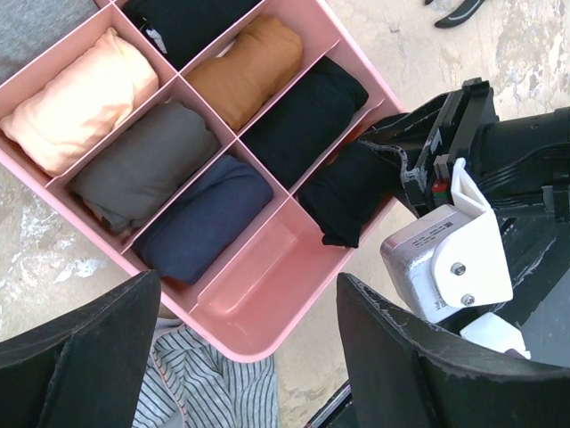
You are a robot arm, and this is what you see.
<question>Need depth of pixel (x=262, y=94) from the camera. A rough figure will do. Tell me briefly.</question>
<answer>30 centimetres, roughly.</answer>
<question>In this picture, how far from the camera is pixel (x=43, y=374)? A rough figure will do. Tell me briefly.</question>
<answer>7 centimetres from the camera.</answer>
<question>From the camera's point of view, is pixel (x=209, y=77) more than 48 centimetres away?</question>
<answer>No</answer>
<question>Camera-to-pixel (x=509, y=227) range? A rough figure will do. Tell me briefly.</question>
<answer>Roughly 49 centimetres from the viewpoint.</answer>
